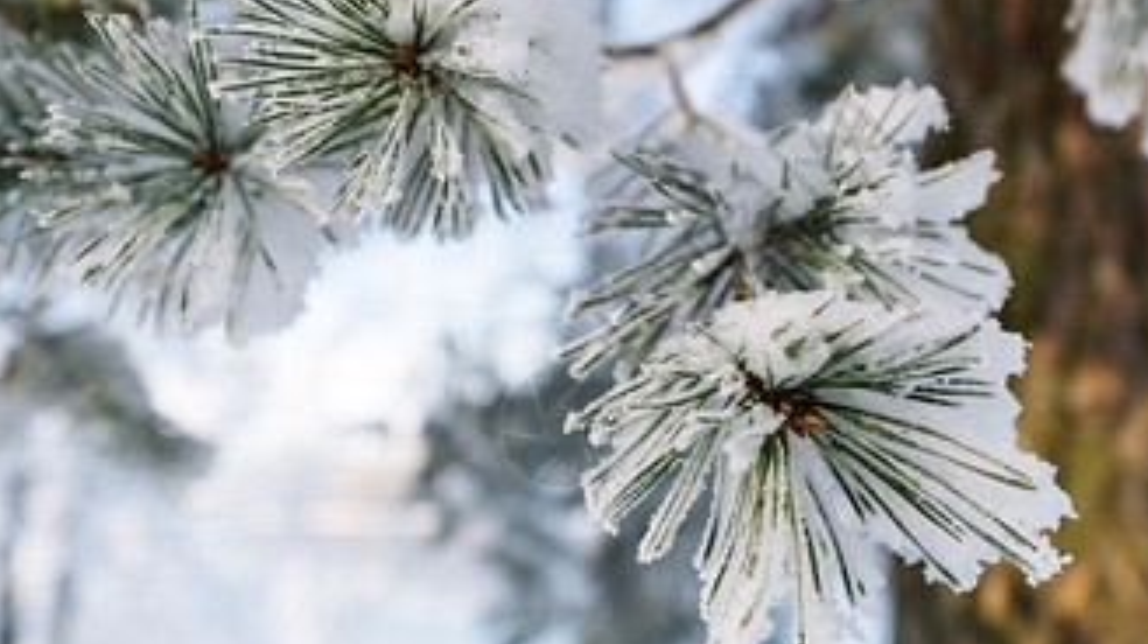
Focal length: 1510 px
distant one of point x=239, y=197, point x=789, y=509:
point x=239, y=197
farther-by point x=264, y=204 vs the frosted conifer sprig located at x=824, y=467 (cm):
5.5
viewer distance to point x=852, y=327 (cm):
29.0
estimated 3D distance, the frosted conifer sprig located at x=824, y=467 to point x=789, y=509 (cm):
1.3
point x=264, y=204 to point x=239, y=197 dist (cm):
0.7
